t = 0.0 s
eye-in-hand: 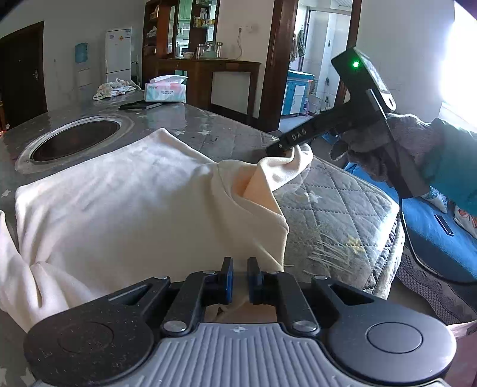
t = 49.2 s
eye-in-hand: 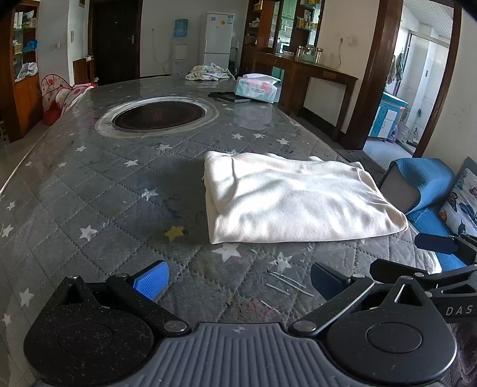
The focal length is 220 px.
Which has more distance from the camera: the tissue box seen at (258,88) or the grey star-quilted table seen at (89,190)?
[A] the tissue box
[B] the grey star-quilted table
A
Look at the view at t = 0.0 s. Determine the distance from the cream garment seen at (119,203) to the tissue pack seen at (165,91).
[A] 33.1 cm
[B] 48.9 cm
B
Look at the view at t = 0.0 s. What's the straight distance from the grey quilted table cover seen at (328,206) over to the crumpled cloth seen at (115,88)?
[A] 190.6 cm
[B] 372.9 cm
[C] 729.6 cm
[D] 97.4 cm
D
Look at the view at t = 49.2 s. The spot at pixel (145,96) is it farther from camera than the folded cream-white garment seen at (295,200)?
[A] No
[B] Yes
B
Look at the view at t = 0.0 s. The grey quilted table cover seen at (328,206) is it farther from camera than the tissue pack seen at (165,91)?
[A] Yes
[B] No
B
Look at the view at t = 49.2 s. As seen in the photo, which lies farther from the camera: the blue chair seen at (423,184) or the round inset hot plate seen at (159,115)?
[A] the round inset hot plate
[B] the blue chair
B
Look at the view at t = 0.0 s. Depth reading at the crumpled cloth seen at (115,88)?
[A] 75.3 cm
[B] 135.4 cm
A
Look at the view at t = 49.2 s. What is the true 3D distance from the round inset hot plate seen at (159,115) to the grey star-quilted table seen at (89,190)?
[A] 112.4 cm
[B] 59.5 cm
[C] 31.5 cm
C
